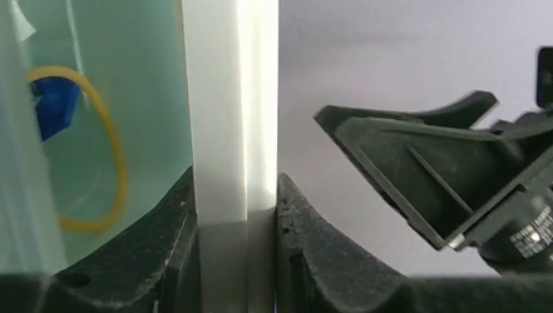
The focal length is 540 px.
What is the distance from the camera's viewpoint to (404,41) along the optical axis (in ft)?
2.034

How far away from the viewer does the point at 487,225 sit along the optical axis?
30.2cm

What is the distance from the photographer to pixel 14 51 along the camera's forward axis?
17.0 centimetres

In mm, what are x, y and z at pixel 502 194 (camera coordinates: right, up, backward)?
(116, -19, -287)

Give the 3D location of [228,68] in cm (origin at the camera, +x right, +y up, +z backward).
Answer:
(-0.8, 1.5, -8.9)

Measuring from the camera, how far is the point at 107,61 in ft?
1.224

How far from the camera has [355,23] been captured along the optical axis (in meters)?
0.622

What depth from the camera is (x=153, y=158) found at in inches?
15.20

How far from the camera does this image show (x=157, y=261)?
83 millimetres

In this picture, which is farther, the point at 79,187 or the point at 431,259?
the point at 431,259

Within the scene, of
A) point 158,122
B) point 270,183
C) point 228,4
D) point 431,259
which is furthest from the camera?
point 431,259

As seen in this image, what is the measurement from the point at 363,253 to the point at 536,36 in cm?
59.0

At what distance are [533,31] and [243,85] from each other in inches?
23.25

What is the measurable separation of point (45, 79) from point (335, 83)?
372 millimetres

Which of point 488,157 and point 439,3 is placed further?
point 439,3

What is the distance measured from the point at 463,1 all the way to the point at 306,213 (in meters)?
0.556

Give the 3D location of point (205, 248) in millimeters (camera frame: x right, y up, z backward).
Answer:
(-14, -17, -103)

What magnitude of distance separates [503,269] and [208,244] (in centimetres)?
28.2

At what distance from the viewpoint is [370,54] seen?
0.631 m

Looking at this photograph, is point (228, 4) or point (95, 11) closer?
point (228, 4)

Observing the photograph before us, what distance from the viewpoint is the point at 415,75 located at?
2.069ft

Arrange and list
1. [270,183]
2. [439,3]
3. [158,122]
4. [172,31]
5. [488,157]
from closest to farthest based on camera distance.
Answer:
[270,183] → [488,157] → [172,31] → [158,122] → [439,3]

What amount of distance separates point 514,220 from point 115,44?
0.275 meters
